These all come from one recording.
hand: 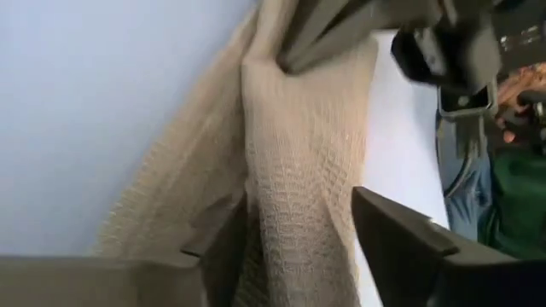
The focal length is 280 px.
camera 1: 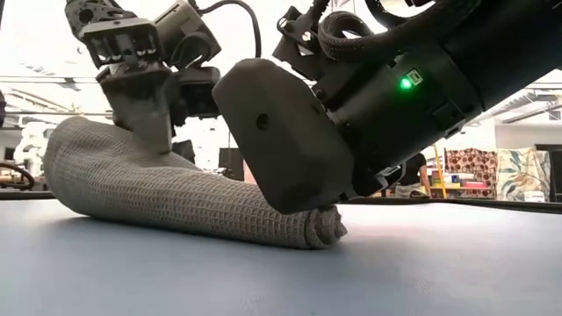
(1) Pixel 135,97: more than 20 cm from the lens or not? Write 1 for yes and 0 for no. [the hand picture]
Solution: 0
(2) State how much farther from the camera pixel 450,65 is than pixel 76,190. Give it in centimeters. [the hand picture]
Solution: 8.8 cm
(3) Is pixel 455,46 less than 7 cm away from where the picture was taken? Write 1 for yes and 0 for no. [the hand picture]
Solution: 0
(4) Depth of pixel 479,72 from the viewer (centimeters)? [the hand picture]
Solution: 16.6 cm
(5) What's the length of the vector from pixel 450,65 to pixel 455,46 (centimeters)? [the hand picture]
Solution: 1.5 cm
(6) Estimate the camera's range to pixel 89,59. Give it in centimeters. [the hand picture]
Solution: 10.0 cm
